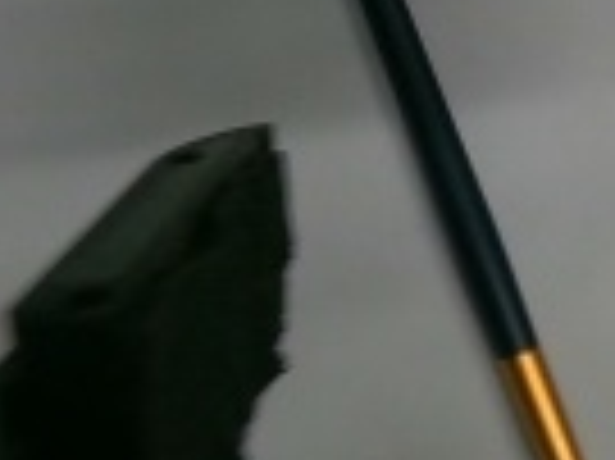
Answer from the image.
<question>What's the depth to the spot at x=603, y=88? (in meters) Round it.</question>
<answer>0.17</answer>
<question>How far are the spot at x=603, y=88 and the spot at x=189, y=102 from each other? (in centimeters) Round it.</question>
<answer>7</answer>
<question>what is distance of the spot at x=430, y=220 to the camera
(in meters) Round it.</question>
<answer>0.16</answer>
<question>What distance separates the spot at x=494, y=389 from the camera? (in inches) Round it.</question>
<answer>7</answer>
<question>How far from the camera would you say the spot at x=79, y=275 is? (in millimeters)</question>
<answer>77</answer>
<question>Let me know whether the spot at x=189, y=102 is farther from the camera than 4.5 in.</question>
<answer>yes</answer>
